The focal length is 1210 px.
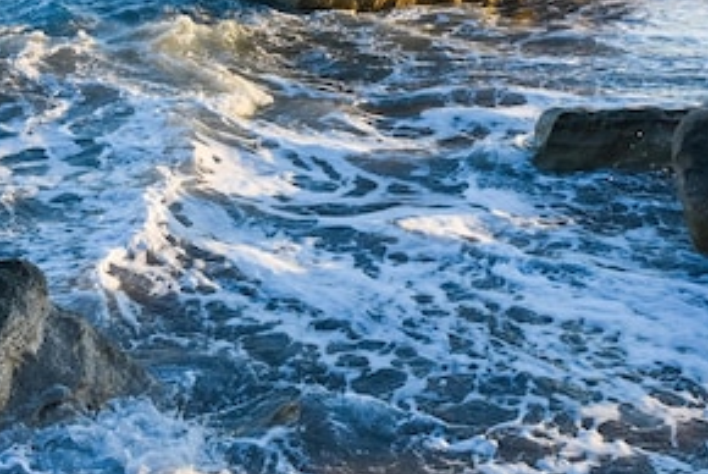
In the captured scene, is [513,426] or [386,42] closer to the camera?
[513,426]

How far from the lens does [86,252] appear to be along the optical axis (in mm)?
6866

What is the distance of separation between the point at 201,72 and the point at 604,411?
7.21 m

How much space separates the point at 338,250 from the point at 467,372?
1712mm

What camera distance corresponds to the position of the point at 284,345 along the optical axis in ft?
19.1

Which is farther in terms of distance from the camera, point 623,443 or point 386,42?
point 386,42

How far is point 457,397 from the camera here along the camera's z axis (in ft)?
17.5

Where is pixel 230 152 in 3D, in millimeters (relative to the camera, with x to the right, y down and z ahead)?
(-924, -631, 9023)

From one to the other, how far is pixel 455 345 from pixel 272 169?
316 cm

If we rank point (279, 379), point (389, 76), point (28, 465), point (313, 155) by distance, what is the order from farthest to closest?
1. point (389, 76)
2. point (313, 155)
3. point (279, 379)
4. point (28, 465)

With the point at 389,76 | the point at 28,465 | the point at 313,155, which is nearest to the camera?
the point at 28,465

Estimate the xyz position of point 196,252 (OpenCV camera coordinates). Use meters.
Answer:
(-0.91, 0.09, 6.97)

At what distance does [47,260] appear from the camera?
6.78 m

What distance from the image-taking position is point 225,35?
13.3 meters

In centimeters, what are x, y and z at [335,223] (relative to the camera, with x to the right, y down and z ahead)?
(-12, -9, 754)

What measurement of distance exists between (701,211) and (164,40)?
23.7 ft

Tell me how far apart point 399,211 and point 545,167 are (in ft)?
4.41

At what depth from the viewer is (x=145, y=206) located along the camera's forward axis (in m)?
7.57

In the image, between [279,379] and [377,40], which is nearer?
[279,379]

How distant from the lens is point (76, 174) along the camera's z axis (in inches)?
336

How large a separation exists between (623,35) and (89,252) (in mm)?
8495

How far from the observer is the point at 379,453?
191 inches

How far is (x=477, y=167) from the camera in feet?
28.4
